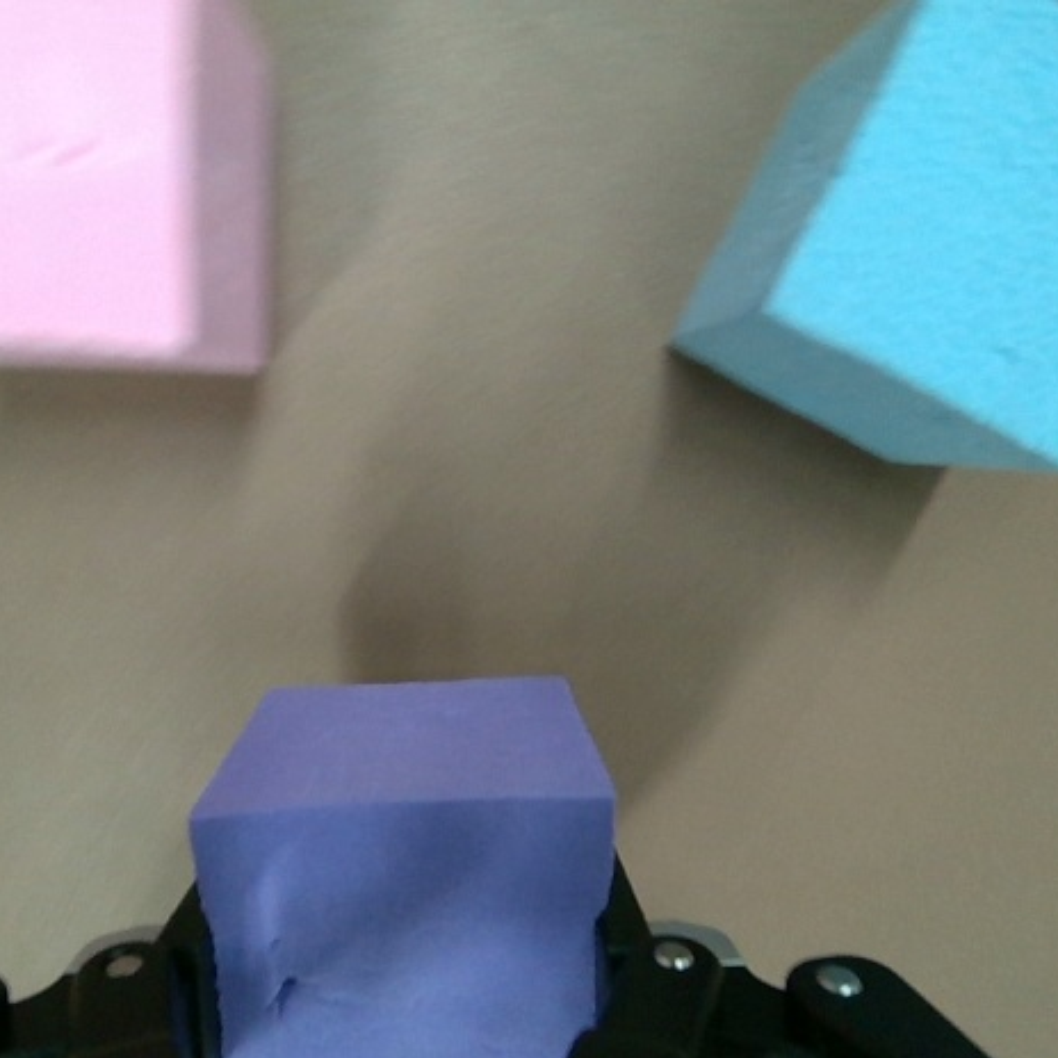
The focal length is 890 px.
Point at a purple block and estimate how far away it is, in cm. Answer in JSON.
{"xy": [402, 842], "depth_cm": 12.6}
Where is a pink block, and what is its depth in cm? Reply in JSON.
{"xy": [10, 181], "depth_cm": 13.1}
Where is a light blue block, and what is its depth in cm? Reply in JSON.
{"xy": [954, 267], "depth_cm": 13.4}
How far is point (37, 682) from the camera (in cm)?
20.2
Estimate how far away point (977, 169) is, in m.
0.131
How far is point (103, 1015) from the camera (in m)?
0.100
